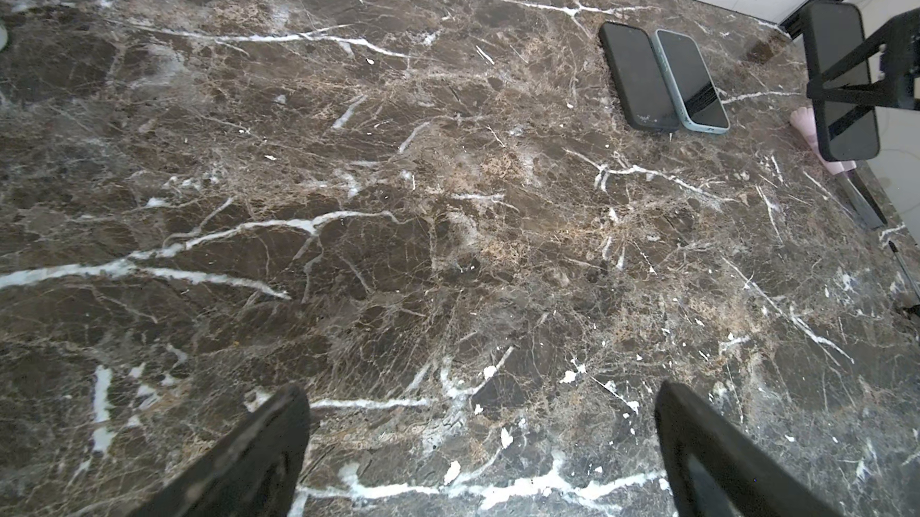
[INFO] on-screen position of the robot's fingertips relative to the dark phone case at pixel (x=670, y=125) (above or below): Below.
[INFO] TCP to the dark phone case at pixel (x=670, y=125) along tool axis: 34 centimeters.
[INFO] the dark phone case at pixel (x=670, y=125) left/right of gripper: Right.
